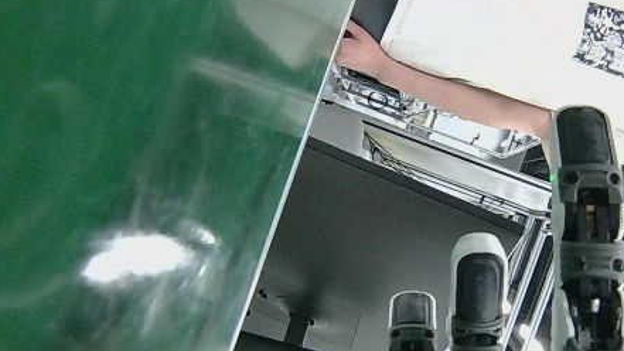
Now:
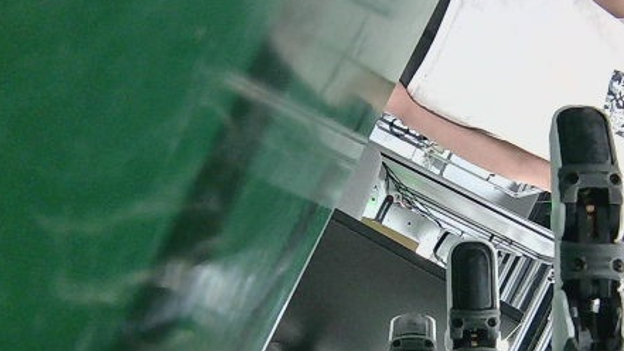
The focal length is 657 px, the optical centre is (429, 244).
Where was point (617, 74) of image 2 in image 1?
[592, 6]
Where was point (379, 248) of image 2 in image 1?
[375, 178]
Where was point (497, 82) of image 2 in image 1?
[472, 28]
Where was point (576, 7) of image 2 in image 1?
out of view
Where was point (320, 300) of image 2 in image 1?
[320, 244]
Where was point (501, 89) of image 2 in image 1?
[477, 35]
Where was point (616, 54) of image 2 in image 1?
out of view
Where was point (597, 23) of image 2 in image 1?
out of view
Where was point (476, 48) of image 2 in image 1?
out of view
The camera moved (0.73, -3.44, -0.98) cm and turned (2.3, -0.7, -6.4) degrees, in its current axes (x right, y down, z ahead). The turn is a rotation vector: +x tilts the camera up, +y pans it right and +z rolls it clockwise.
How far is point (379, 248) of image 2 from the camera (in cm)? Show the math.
In image 1: (375, 178)
Lens distortion: small
Corrected for the turn = (375, 178) rotated by (-2.3, 0.7, 6.4) degrees = (389, 199)
Shift in y = 199 - 248 = -49 px
Pixels from centre = 199 - 244 = -45 px
Depth = (focal length * move down - pixels from centre * move ahead) / shift = (657 * (-3.44) - (-45) * (-0.98)) / (-49) = (-2260.08 - 44.1) / (-49) = -2304.18 / (-49) = 47.0 cm
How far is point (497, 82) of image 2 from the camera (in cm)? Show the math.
In image 1: (472, 28)
Lens distortion: small
Corrected for the turn = (472, 28) rotated by (-2.3, 0.7, 6.4) degrees = (502, 63)
Shift in y = 63 - 82 = -19 px
Pixels from centre = 63 - 244 = -181 px
Depth = (focal length * move down - pixels from centre * move ahead) / shift = (657 * (-3.44) - (-181) * (-0.98)) / (-19) = (-2260.08 - 177.38) / (-19) = -2437.46 / (-19) = 128.3 cm
